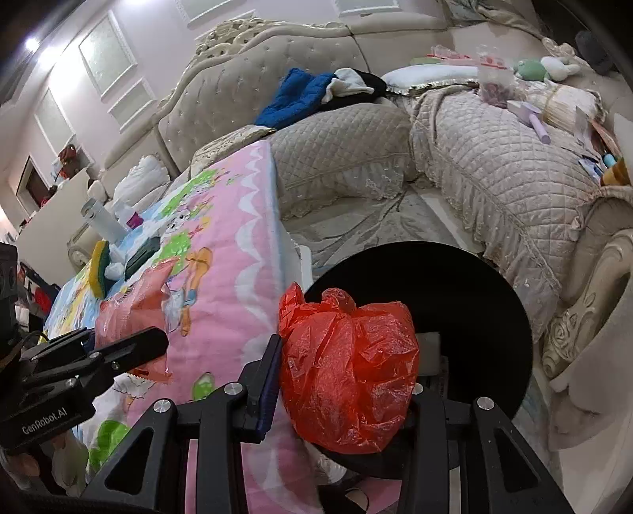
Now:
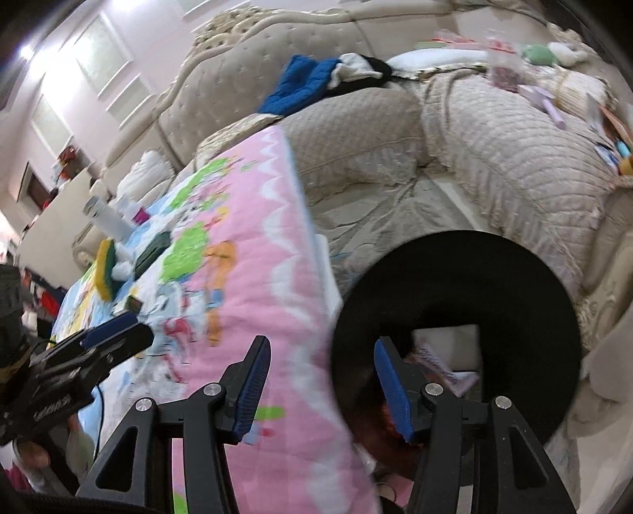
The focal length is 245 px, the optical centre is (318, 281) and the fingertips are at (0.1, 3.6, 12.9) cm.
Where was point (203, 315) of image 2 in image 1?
[179, 310]
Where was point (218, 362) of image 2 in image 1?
[187, 350]
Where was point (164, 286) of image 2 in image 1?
[150, 286]
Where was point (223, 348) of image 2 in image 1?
[191, 337]
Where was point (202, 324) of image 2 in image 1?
[177, 317]
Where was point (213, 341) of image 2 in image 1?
[185, 332]
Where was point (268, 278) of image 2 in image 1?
[235, 281]
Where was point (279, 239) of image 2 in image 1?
[249, 248]
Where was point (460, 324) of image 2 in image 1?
[426, 331]
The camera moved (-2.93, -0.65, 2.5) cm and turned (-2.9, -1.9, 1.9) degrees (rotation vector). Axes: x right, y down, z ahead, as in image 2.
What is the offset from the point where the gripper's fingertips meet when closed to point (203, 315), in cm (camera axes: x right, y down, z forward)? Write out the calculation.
Same point in image 1: (179, 310)
Lens distortion: too large to triangulate
Depth ≈ 17.7 cm
Right of the camera ≈ -9.1 cm
Down from the camera ≈ 2.7 cm
Offset = (right, down, depth) - fingertips = (-9.1, 2.7, 17.7) - (0.1, 3.6, 12.9) = (-9.2, -0.9, 4.8) cm
If I closed now, would that point be between the fingertips? no
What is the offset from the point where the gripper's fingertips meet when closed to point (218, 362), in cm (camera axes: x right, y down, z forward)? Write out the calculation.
Same point in image 1: (187, 350)
Lens distortion: too large to triangulate
Depth ≈ 15.3 cm
Right of the camera ≈ -6.9 cm
Down from the camera ≈ 5.6 cm
Offset = (right, down, depth) - fingertips = (-6.9, 5.6, 15.3) - (0.1, 3.6, 12.9) = (-7.0, 2.0, 2.4) cm
If I closed now, would that point be between the fingertips? no
